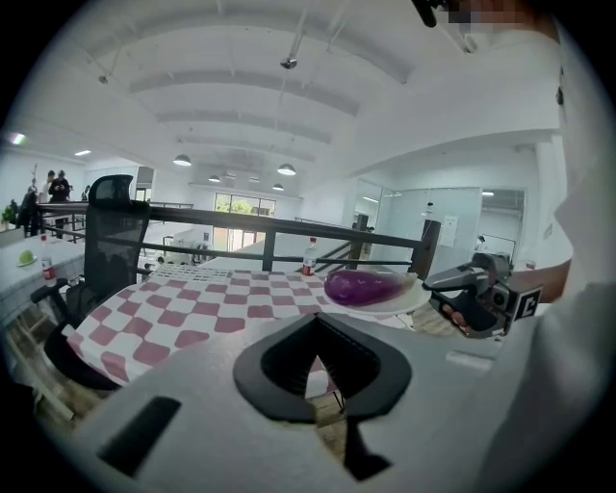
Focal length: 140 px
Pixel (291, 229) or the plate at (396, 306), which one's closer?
plate at (396, 306)
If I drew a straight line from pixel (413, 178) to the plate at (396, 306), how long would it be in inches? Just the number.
184.8
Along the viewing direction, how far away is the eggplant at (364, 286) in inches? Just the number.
6.2
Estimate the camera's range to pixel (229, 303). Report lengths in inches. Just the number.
18.0
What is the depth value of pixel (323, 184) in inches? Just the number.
189.2
